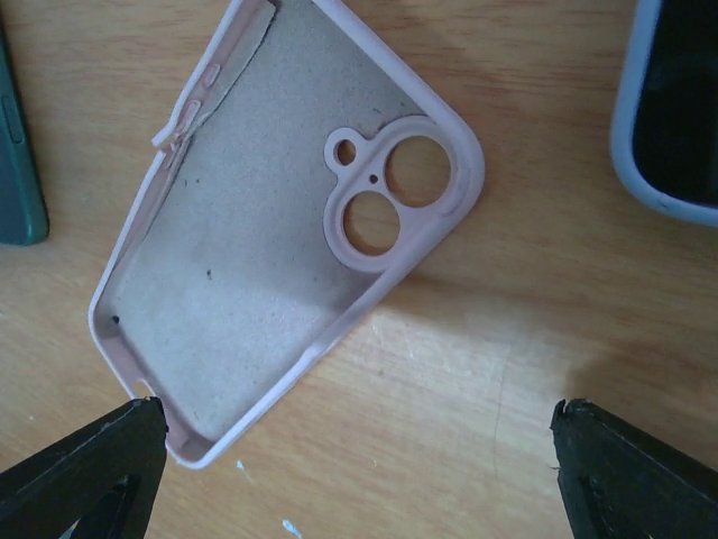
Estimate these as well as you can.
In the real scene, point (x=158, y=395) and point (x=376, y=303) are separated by 4 in, point to point.
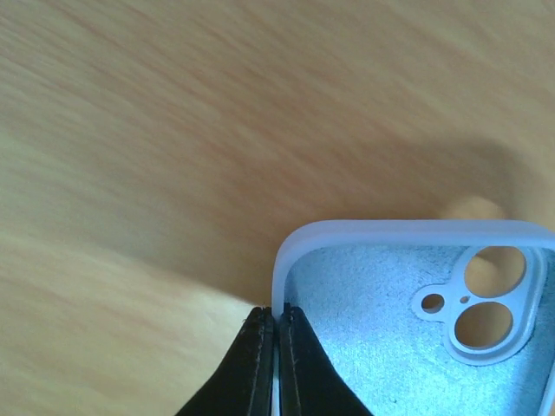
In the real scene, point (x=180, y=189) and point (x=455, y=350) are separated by 4 in, point to point.
